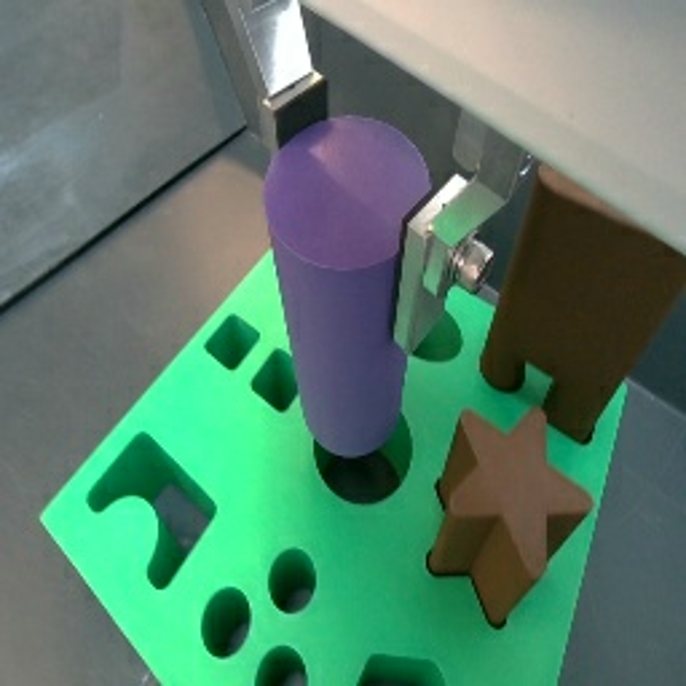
**Question:** I'd like the distance from the camera to the surface at x=159, y=320.
**Answer:** Around 33.7 cm.

**Question:** How far is the surface at x=288, y=172 from me, looking through this camera?
**Answer:** Roughly 13.6 cm from the viewpoint.

**Question:** Estimate how far from the lens the surface at x=365, y=617 is.
**Answer:** Around 18.4 cm.

**Question:** Tell which is farther away: the surface at x=400, y=647 or the surface at x=234, y=507.
**Answer:** The surface at x=234, y=507 lies farther out.

**Question:** How far off is the surface at x=140, y=531 from whoever took this picture?
**Answer:** It's roughly 20.4 cm from the lens.

**Question:** Please tell me the depth of the surface at x=357, y=580 as seen from the camera.
**Answer:** It's about 19.2 cm away.

